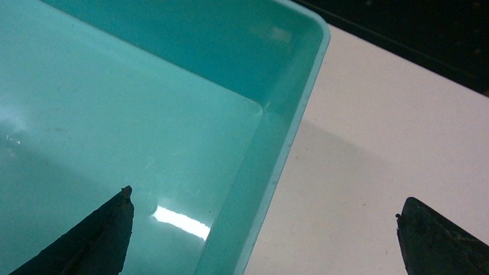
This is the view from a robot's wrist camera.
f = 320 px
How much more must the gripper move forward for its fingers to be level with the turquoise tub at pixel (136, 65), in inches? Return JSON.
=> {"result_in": 7.1}
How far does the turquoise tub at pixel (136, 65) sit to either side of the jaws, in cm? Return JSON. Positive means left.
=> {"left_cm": 9.6}
